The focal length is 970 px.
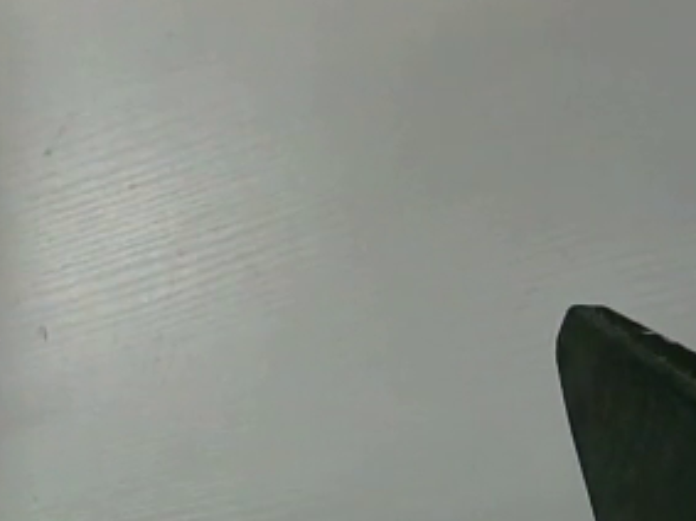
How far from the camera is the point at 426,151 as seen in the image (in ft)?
1.105

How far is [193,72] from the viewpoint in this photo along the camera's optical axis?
0.353 metres

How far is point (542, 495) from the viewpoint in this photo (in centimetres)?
31.4

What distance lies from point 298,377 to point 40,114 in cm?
14.0

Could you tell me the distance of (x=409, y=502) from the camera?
31.9 centimetres

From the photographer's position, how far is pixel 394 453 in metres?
0.322

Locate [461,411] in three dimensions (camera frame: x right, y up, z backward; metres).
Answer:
(0.036, -0.048, -0.321)

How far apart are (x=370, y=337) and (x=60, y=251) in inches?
4.61

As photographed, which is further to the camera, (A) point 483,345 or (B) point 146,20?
(B) point 146,20

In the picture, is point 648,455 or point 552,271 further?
point 552,271

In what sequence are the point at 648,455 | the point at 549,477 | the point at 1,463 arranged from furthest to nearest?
1. the point at 1,463
2. the point at 549,477
3. the point at 648,455

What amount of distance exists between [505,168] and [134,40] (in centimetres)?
14.6

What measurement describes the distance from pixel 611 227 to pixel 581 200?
0.013 metres

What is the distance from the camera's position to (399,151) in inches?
13.30

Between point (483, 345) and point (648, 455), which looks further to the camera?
point (483, 345)

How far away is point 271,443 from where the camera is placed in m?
0.327

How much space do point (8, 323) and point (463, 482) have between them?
16.9 centimetres

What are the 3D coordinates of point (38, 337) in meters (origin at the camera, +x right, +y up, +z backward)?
(-0.111, -0.028, -0.344)

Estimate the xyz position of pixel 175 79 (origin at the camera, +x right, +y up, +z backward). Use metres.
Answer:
(-0.064, 0.067, -0.353)

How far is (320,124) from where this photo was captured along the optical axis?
34.3cm

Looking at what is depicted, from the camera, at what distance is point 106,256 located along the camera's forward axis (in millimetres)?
345

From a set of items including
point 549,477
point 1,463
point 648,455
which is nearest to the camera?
point 648,455
